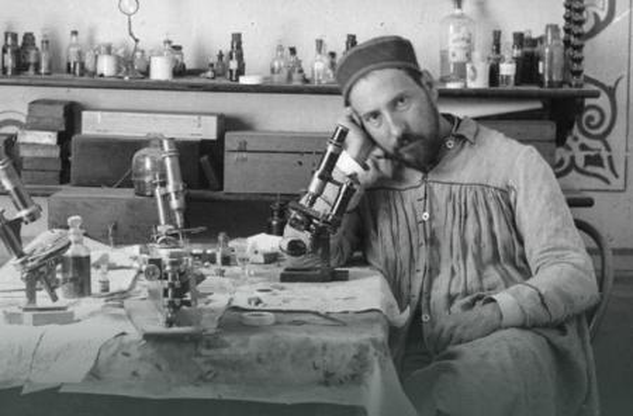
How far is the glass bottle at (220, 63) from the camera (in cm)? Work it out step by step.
Edge pixels: (220, 49), (221, 77)
Real size ≈ 11.8 cm
Size in pixels = √((221 - 220)² + (77 - 49)²) = 28 px
Focal length ≈ 1050 px
Distance from the camera = focal length · real size / size in pixels = 1050 · 11.8 / 28 = 442.5 cm
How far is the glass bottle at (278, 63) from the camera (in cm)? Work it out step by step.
Edge pixels: (278, 43), (278, 83)
Real size ≈ 17.3 cm
Size in pixels = 83 - 43 = 40 px
Distance from the camera = focal length · real size / size in pixels = 1050 · 17.3 / 40 = 454.1 cm
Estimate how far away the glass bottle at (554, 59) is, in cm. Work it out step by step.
Edge pixels: (553, 23), (553, 86)
Real size ≈ 26.5 cm
Size in pixels = 86 - 23 = 63 px
Distance from the camera = focal length · real size / size in pixels = 1050 · 26.5 / 63 = 441.7 cm
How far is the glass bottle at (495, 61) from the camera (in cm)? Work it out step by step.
Edge pixels: (496, 29), (494, 86)
Real size ≈ 24.5 cm
Size in pixels = √((496 - 494)² + (86 - 29)²) = 57 px
Distance from the camera = focal length · real size / size in pixels = 1050 · 24.5 / 57 = 451.3 cm
